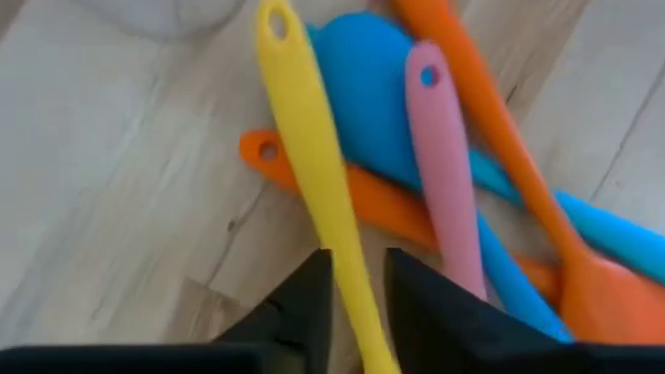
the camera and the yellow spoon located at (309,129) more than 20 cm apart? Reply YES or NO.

NO

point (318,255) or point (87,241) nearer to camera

Point (318,255)

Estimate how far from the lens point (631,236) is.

About 16.8 cm

